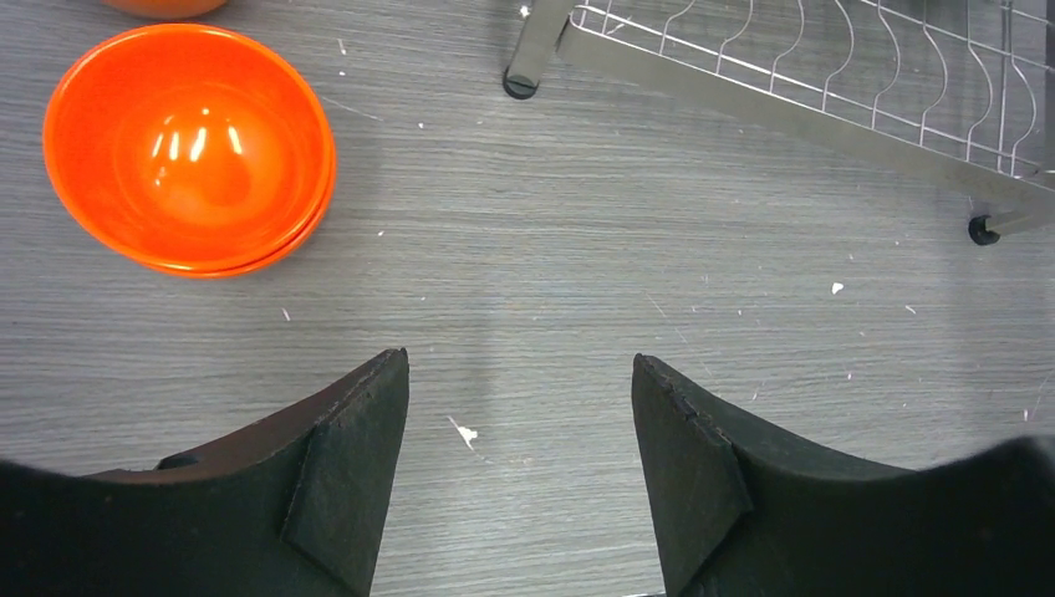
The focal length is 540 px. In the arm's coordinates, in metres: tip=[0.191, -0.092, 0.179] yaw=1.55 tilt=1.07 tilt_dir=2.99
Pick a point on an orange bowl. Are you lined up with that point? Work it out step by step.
Orange bowl: at (192, 154)
Going straight down, the gripper lands at: (453, 383)
Gap right in the picture ≈ -0.132 m
Gap up in the picture ≈ 0.105 m
Picture right, in the arm's axes = (cos(yaw), sin(yaw)) = (cos(1.55), sin(1.55)) = (0.021, 1.000)
Picture up, in the arm's axes = (-sin(yaw), cos(yaw)) = (-1.000, 0.021)
Move = gap right * picture right + gap up * picture up = -0.132 * (0.021, 1.000) + 0.105 * (-1.000, 0.021) = (-0.108, -0.130) m
New position = tip + move = (0.191, -0.092) + (-0.108, -0.130) = (0.083, -0.222) m
Distance to move = sqrt((-0.108)^2 + (-0.130)^2) = 0.169 m
Lined up (within 0.02 m)? 0.169 >= 0.02, so no
